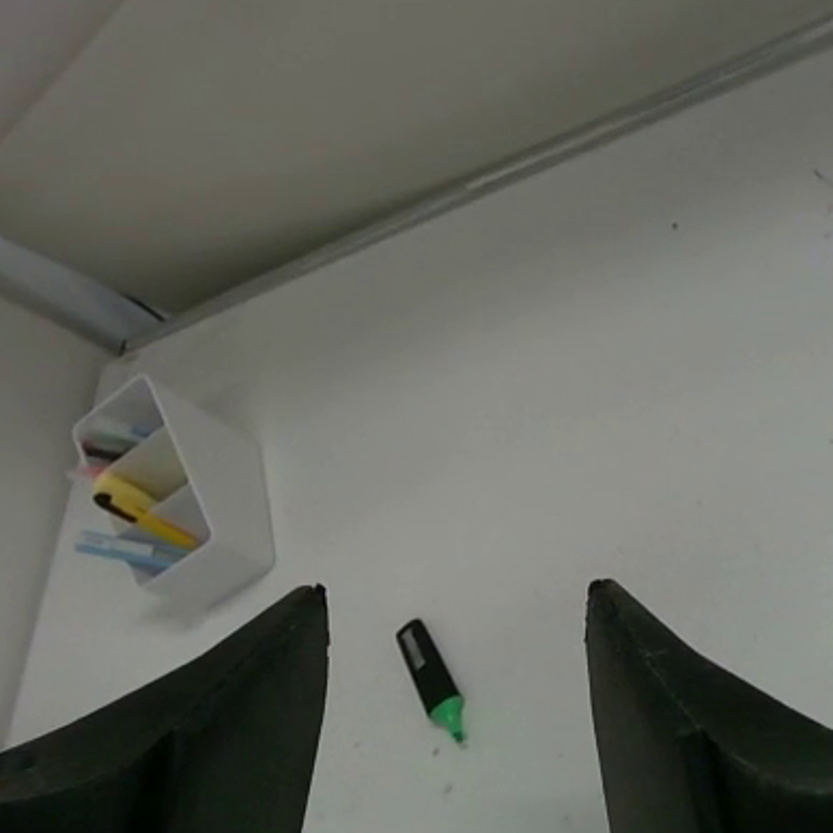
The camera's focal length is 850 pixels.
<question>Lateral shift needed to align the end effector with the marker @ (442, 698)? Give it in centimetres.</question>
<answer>It's 2.4 centimetres to the left.</answer>
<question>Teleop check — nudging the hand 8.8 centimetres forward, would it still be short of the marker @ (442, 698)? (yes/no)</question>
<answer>Yes</answer>
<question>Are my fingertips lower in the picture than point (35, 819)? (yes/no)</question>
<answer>No.</answer>
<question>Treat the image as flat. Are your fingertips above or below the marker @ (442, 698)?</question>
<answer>In the image, the fingertips are above the marker @ (442, 698).</answer>
